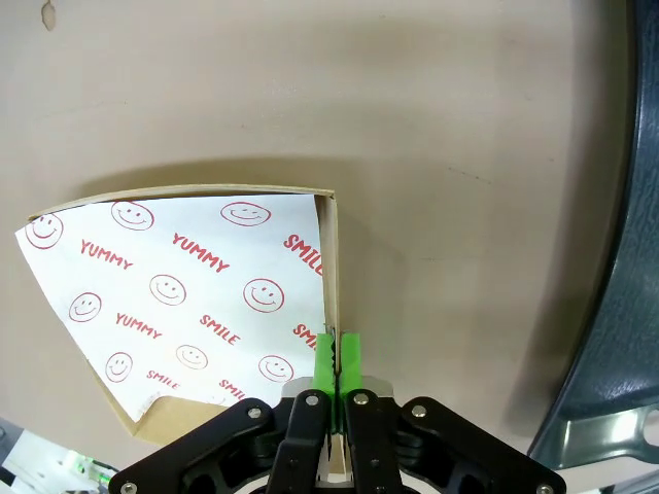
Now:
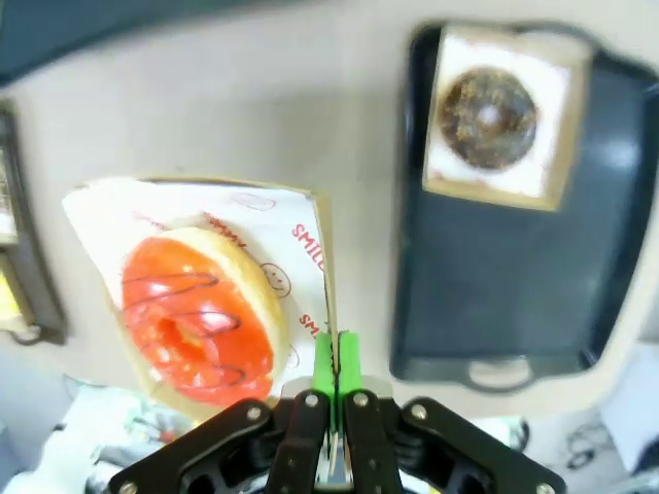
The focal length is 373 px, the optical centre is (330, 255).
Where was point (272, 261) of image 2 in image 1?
moved
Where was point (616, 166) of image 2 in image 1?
out of view
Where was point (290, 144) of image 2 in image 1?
out of view
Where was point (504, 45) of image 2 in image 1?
out of view
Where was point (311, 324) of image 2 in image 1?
moved
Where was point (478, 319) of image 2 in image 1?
out of view
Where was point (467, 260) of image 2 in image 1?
out of view
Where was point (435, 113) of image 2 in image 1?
out of view
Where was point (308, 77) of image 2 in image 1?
out of view
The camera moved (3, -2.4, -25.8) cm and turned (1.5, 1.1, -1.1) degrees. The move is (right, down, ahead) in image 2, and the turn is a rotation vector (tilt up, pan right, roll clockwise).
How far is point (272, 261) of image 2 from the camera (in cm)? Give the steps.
Match in image 1: it moved, so can't triangulate
Depth ≈ 14.0 cm
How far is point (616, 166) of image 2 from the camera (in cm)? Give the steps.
Match in image 1: out of view, so can't triangulate
Depth ≈ 30.6 cm
